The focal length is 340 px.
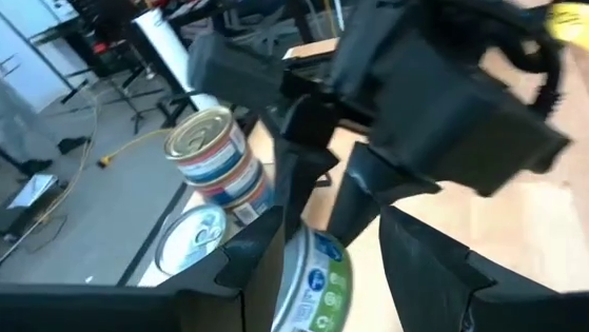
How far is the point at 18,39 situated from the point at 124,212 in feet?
9.398

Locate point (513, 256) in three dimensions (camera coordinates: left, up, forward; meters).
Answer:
(-0.209, -0.087, 0.319)

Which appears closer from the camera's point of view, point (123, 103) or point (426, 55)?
point (426, 55)

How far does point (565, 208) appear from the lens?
33.0 centimetres

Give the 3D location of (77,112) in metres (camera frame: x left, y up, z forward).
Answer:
(2.620, 0.651, 4.150)

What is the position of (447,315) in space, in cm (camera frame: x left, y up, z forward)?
(-3.0, -3.0, 6.7)

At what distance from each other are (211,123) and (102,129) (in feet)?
11.908

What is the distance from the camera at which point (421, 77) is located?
12.3 cm

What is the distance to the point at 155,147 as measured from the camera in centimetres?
280.2

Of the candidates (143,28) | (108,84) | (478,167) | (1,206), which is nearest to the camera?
(478,167)

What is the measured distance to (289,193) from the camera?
0.171 m

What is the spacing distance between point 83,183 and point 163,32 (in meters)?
1.579

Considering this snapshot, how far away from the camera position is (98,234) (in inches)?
86.77

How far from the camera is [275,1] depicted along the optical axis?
284.8 cm

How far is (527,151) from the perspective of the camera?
0.371ft

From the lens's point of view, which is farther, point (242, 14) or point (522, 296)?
point (242, 14)

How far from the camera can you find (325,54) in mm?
760

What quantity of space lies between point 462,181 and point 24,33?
4.859m

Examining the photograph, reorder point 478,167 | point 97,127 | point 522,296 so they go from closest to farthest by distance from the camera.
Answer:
1. point 522,296
2. point 478,167
3. point 97,127

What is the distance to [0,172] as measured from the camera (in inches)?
132.76

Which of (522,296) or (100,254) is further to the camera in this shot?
(100,254)

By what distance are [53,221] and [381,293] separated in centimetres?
291.1

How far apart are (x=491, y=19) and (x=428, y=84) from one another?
0.177ft
